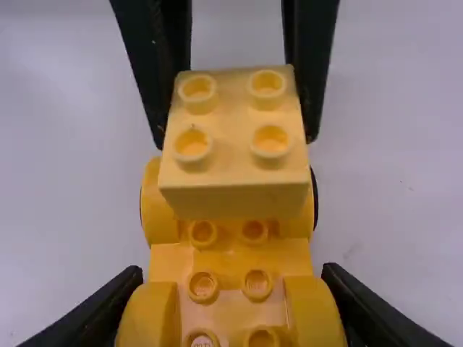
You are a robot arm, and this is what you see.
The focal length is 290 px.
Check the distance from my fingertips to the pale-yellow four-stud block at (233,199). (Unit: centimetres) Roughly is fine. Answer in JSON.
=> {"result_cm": 4}
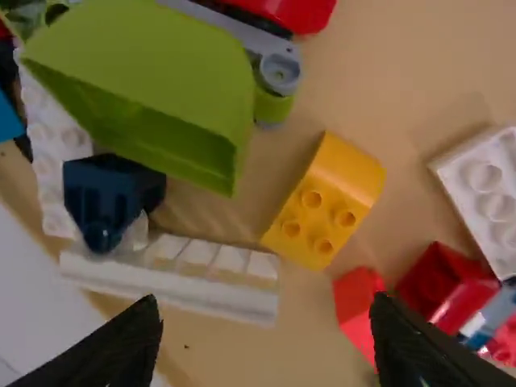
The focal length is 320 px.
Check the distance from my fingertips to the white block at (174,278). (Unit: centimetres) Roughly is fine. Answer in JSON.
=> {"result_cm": 5}
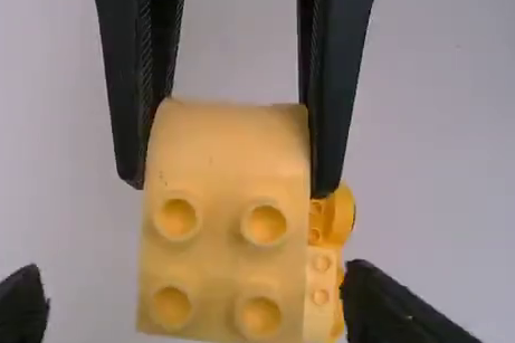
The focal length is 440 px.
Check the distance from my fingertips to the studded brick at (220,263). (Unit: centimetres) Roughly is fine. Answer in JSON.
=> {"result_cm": 2}
